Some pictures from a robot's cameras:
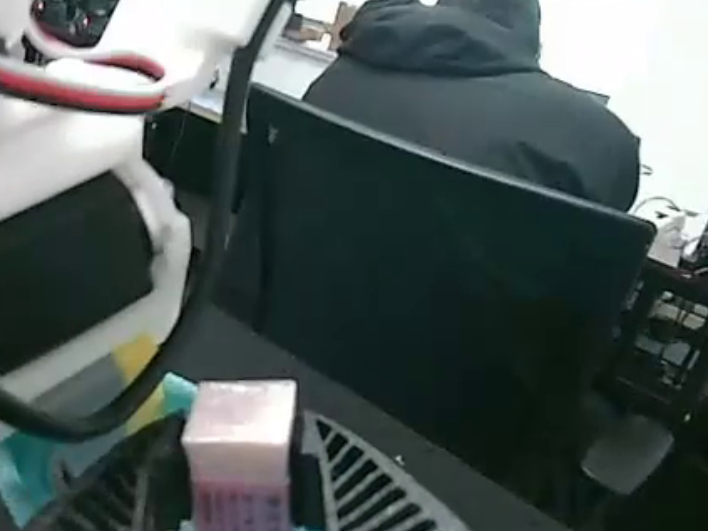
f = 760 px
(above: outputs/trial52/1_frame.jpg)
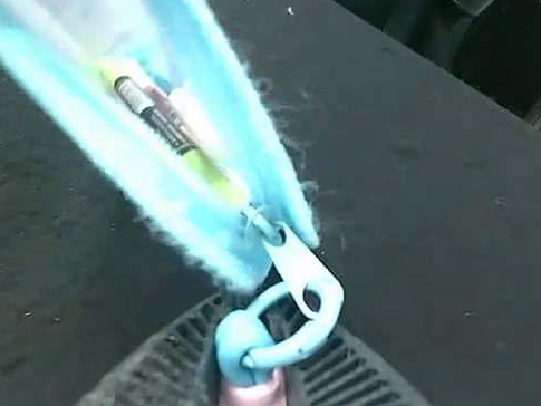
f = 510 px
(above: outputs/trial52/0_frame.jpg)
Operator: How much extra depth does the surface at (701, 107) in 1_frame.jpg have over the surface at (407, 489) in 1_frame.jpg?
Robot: 196.8 cm
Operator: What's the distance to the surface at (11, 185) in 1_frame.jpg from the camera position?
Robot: 10.7 cm
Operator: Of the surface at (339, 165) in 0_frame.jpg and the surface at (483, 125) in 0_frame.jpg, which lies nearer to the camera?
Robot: the surface at (339, 165) in 0_frame.jpg
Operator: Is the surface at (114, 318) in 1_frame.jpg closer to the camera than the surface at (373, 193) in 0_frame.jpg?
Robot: yes
